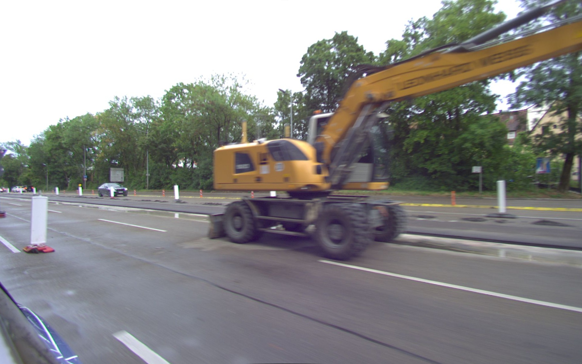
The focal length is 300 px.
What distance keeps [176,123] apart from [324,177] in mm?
35994

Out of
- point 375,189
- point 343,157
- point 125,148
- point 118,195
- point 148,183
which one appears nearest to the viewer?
point 343,157

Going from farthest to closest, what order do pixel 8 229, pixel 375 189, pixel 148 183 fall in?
pixel 148 183 > pixel 8 229 > pixel 375 189

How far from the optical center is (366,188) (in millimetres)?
6918

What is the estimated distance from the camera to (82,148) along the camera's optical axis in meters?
70.2

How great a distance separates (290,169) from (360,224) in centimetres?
188

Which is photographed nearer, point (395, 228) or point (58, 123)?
point (395, 228)

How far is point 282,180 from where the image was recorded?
654 cm

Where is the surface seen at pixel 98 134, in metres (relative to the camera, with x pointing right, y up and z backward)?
(-34.41, 8.28, -55.48)

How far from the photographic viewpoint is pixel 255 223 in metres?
7.13

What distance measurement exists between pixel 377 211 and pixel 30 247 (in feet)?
26.0

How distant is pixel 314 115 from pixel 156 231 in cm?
607

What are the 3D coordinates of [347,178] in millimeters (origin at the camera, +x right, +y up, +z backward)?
(1415, 55, -7015)

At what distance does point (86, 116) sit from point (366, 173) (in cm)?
7626

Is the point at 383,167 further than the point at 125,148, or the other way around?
the point at 125,148

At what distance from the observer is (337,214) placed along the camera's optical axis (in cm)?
555

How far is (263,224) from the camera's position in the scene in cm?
721

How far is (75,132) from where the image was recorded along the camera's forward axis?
198 ft

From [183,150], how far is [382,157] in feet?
142

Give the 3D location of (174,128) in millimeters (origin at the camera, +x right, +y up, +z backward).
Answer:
(-14301, 6475, -38679)

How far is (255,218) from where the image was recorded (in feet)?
23.3

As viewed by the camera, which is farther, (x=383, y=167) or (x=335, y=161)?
(x=383, y=167)

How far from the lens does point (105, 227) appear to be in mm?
11072
